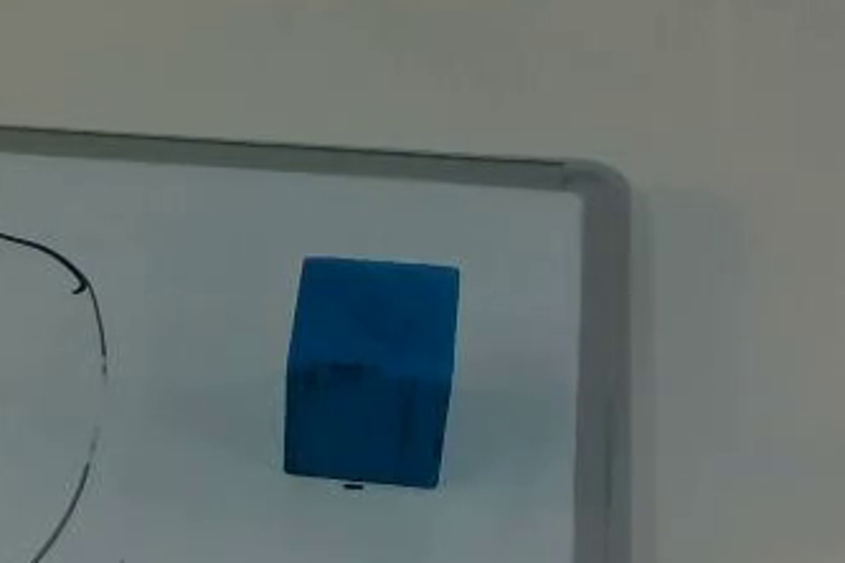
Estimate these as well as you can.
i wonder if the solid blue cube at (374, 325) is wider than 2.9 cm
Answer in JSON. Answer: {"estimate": true}
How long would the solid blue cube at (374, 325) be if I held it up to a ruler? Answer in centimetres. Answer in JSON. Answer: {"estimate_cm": 6.8}
